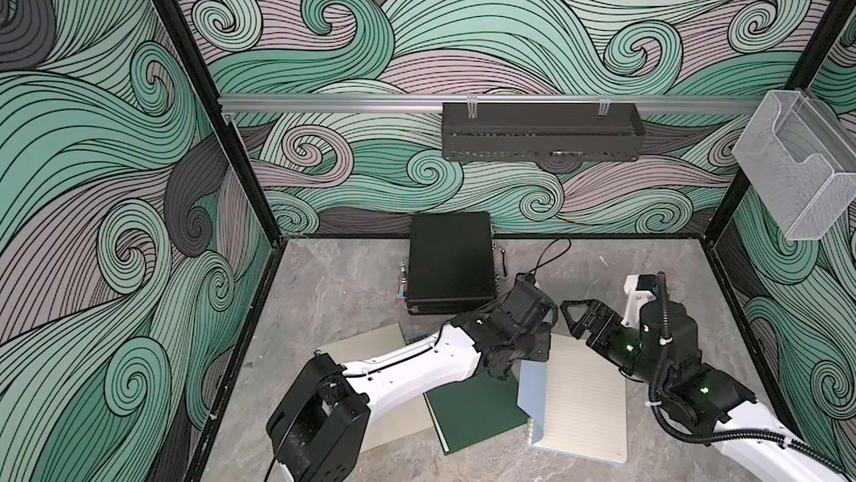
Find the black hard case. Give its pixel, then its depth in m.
(449, 253), 1.181 m
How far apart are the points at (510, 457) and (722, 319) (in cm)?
60.0
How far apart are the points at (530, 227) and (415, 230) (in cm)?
31.7
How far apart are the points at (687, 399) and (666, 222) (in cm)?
81.1
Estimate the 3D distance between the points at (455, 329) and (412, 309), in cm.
45.0
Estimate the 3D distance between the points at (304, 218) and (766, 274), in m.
1.157
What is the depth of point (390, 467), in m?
0.852
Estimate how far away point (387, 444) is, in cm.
86.9
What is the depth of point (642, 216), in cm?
124.4
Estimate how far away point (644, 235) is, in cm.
128.4
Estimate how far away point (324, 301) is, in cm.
109.8
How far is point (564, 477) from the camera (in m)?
0.839
